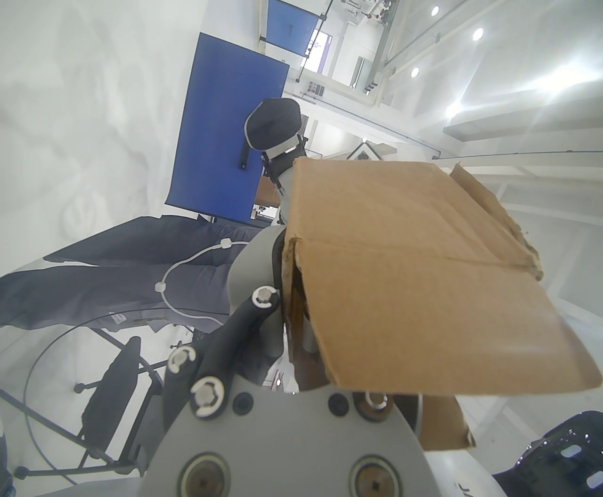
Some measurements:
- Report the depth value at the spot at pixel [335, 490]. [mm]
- 45 millimetres.
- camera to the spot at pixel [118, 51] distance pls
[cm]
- 22.6 centimetres.
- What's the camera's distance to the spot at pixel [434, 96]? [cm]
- 466.0 centimetres.
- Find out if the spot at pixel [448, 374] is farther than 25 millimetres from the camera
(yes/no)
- Yes.
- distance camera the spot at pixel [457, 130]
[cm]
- 477.5 centimetres.
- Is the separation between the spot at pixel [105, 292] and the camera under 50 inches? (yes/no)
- Yes.
